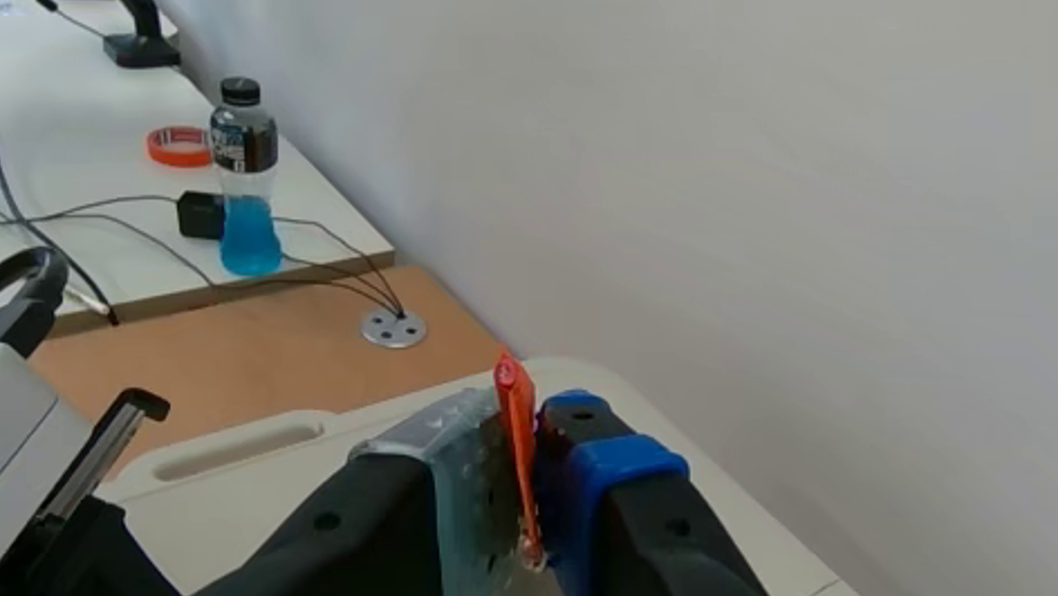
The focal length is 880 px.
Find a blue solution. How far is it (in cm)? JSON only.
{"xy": [249, 231], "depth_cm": 100.7}
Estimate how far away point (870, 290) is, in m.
0.630
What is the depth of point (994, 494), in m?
0.600
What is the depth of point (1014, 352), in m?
0.561
